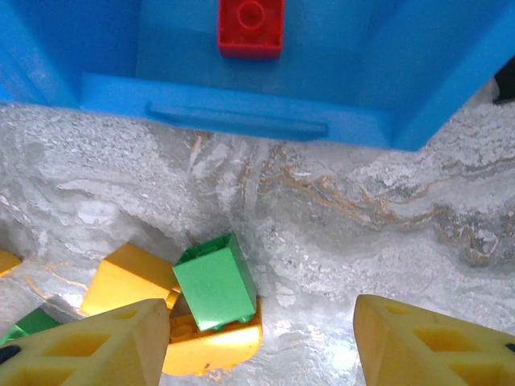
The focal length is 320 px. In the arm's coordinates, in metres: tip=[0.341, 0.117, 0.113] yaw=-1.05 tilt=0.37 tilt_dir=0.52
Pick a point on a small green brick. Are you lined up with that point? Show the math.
Small green brick: at (213, 277)
Where the gripper would land: (260, 240)
Gap right in the image ≈ -0.025 m
Gap up in the image ≈ -0.011 m
Image right, in the arm's axes = (cos(yaw), sin(yaw)) = (cos(-1.05), sin(-1.05)) = (0.498, -0.867)
Image up, in the arm's axes = (-sin(yaw), cos(yaw)) = (0.867, 0.498)
Move = gap right × image right + gap up × image up = -0.025 × (0.498, -0.867) + (-0.011) × (0.867, 0.498) = (-0.022, 0.016) m
New position = tip + move = (0.341, 0.117) + (-0.022, 0.016) = (0.319, 0.133) m
Distance to move = √((-0.022)² + 0.016²) = 0.027 m
Lined up (within 0.02 m)? 0.027 ≥ 0.02, so no
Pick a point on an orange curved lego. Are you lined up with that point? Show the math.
Orange curved lego: at (195, 353)
Where the gripper would land: (260, 240)
Gap right in the image ≈ -0.035 m
Gap up in the image ≈ -0.054 m
Image right, in the arm's axes = (cos(yaw), sin(yaw)) = (cos(-1.05), sin(-1.05)) = (0.498, -0.867)
Image up, in the arm's axes = (-sin(yaw), cos(yaw)) = (0.867, 0.498)
Move = gap right × image right + gap up × image up = -0.035 × (0.498, -0.867) + (-0.054) × (0.867, 0.498) = (-0.064, 0.003) m
New position = tip + move = (0.341, 0.117) + (-0.064, 0.003) = (0.277, 0.120) m
Distance to move = √((-0.064)² + 0.003²) = 0.064 m
Lined up (within 0.02 m)? 0.064 ≥ 0.02, so no
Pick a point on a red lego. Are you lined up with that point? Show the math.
Red lego: at (251, 24)
Where the gripper would land: (260, 240)
Gap right in the image ≈ -0.003 m
Gap up in the image ≈ 0.116 m
Image right, in the arm's axes = (cos(yaw), sin(yaw)) = (cos(-1.05), sin(-1.05)) = (0.498, -0.867)
Image up, in the arm's axes = (-sin(yaw), cos(yaw)) = (0.867, 0.498)
Move = gap right × image right + gap up × image up = -0.003 × (0.498, -0.867) + 0.116 × (0.867, 0.498) = (0.099, 0.060) m
New position = tip + move = (0.341, 0.117) + (0.099, 0.060) = (0.440, 0.177) m
Distance to move = √(0.099² + 0.060²) = 0.116 m
Lined up (within 0.02 m)? 0.116 ≥ 0.02, so no
